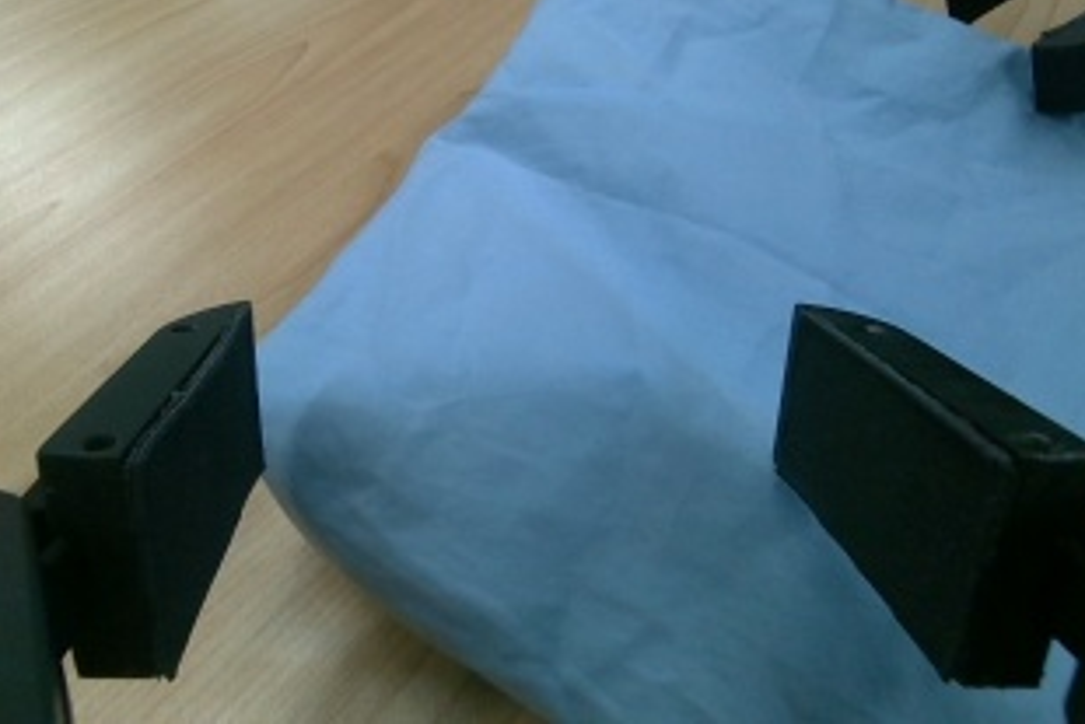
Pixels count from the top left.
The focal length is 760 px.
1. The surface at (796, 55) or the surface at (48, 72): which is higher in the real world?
the surface at (796, 55)
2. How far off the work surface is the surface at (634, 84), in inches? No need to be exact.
around 2 in
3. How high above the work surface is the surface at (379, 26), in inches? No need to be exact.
around 0 in
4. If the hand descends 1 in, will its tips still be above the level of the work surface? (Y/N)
Y
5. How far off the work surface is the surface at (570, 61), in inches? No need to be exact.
around 2 in
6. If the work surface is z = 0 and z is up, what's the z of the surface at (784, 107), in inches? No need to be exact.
around 2 in
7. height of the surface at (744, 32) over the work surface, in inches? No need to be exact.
around 2 in
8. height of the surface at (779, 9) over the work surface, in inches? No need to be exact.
around 2 in
